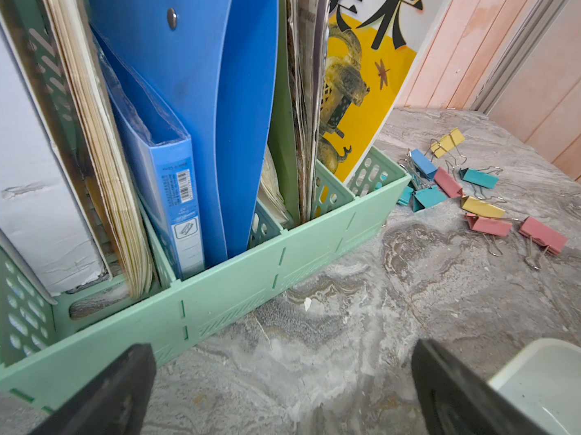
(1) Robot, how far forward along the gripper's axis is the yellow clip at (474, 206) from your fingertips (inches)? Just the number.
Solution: 11.1
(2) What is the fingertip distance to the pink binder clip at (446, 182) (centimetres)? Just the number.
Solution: 42.3
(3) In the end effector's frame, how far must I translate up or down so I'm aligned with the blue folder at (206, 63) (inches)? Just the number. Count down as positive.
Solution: -3.3
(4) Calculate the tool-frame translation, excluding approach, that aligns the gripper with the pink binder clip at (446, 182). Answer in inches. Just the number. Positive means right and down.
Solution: (10.0, 3.4)
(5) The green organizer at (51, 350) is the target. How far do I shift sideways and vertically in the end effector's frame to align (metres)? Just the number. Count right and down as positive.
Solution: (-0.108, 0.030)
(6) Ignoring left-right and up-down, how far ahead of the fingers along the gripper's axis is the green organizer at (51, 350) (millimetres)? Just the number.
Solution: 22
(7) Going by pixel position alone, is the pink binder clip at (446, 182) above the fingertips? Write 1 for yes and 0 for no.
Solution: 1
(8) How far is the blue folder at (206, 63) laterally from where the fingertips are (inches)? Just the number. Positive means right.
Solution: -1.2
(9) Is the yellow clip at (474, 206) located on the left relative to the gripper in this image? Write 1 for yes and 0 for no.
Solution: 0
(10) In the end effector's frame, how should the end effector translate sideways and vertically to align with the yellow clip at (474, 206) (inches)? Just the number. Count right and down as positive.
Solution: (10.8, 4.0)
